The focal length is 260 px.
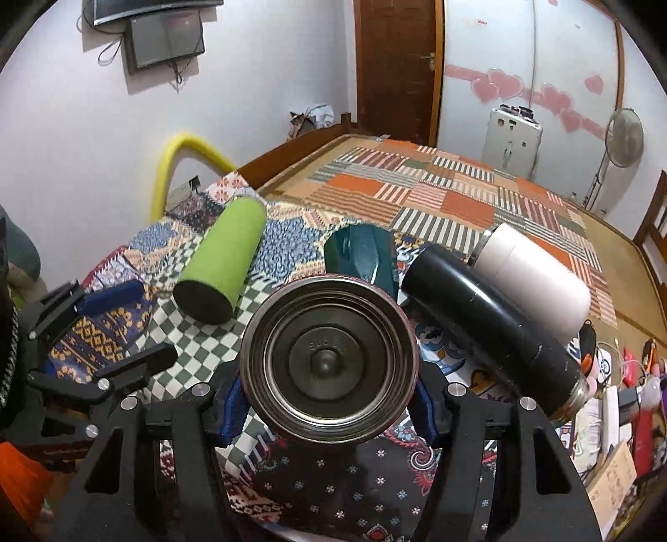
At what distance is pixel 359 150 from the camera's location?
1.073 meters

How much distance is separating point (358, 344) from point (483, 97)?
211.2cm

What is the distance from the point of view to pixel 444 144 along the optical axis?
170.7 cm

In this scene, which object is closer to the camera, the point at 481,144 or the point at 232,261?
the point at 232,261

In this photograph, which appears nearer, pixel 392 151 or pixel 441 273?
pixel 441 273

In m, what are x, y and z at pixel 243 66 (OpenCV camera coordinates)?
(-0.491, -1.252, 1.098)

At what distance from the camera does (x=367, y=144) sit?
44.41 inches

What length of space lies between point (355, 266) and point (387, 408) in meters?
0.142

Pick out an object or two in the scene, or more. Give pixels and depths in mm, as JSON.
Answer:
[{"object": "white cylindrical flask", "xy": [538, 275], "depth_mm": 171}, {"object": "black cylindrical flask", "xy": [492, 321], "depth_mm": 168}]

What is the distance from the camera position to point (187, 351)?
0.224 metres

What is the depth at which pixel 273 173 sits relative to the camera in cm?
87.1

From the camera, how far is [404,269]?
0.292 meters

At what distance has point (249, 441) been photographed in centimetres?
16.4

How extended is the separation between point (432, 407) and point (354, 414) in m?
0.027

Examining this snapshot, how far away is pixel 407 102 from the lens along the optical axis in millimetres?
2070

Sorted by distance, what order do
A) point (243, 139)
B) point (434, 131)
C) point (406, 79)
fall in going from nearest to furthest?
point (243, 139), point (434, 131), point (406, 79)

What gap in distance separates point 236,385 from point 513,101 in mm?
2173

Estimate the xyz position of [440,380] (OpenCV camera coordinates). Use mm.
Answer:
(39, 35, 76)
